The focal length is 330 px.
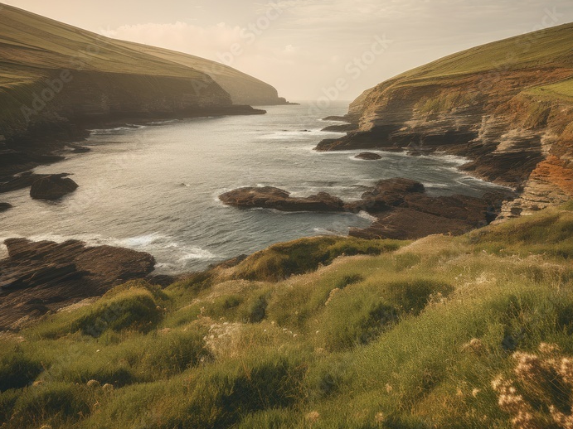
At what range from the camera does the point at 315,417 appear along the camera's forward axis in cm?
450

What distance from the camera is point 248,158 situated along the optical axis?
63218mm

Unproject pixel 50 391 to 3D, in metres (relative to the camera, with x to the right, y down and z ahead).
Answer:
(-4.49, 3.36, 6.32)

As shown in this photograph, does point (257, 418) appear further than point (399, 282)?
No

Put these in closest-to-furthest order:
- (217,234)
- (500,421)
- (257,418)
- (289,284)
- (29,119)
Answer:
(500,421)
(257,418)
(289,284)
(217,234)
(29,119)

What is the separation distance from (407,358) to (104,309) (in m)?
11.2

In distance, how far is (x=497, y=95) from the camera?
2289 inches

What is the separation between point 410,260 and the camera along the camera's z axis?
1549 centimetres

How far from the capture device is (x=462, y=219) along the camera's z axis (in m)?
31.6

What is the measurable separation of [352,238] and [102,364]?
17213 millimetres

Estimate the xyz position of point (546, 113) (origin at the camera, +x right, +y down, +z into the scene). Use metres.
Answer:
(33.32, -12.94, 42.64)

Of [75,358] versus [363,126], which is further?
[363,126]

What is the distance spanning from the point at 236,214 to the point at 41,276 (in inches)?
685

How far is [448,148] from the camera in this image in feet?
204

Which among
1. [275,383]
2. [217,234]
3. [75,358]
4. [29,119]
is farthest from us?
[29,119]

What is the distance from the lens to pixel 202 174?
5155 centimetres

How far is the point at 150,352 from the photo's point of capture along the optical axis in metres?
8.27

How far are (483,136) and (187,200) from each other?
157 feet

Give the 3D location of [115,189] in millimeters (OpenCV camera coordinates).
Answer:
(-22295, -3295, 43383)

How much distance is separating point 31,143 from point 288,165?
156 feet

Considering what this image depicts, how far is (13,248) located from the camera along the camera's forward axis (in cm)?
2665

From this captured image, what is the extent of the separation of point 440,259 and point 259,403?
38.8ft
